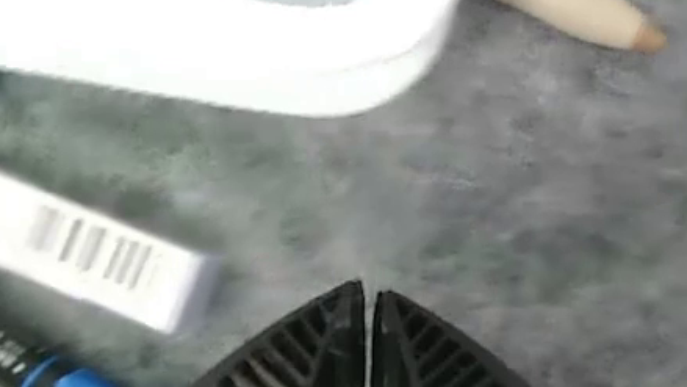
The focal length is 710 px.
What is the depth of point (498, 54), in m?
0.140
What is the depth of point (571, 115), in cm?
13.7
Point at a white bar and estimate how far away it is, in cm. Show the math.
Pixel: (64, 245)
Edges: (40, 284), (72, 202)
Span in pixels = √((72 − 40)² + (284 − 202)²) = 88 px
True span ≈ 1.7 cm
Distance from the camera = focal length × true span ÷ span in pixels = 710 × 1.7 ÷ 88 = 13.7 cm
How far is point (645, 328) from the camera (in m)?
0.132
